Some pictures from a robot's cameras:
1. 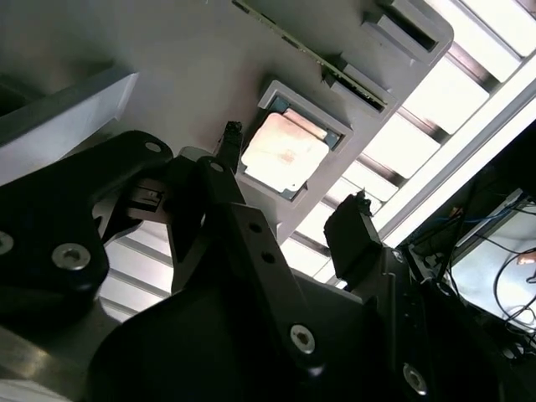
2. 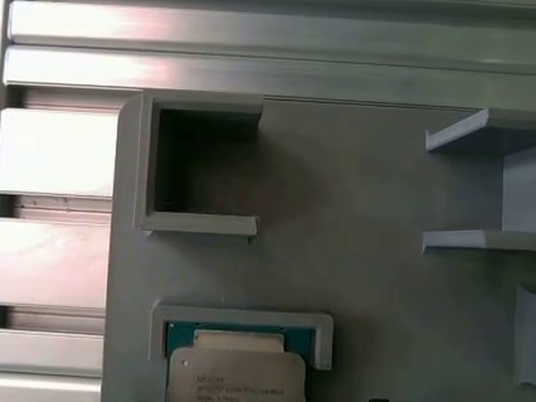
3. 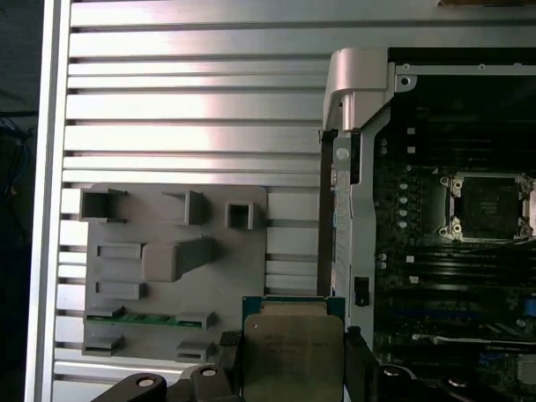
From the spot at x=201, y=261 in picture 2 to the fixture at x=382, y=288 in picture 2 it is 6.2 centimeters.
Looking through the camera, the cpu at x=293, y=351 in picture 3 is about 14.6 centimeters away.
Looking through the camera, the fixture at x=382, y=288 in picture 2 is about 17.3 centimeters away.
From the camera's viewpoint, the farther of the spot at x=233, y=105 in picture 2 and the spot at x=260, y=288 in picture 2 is the spot at x=260, y=288 in picture 2.
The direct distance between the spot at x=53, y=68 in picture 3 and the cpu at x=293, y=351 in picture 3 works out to 48.2 centimeters.
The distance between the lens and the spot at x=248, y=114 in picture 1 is 20.3 centimeters.
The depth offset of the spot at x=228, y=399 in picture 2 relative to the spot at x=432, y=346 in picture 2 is -2.3 centimeters.
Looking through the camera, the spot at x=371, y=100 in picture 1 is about 17.5 centimeters away.
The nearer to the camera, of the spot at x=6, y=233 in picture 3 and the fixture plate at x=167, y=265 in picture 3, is the fixture plate at x=167, y=265 in picture 3.
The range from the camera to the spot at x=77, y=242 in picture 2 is 17.1 centimeters.
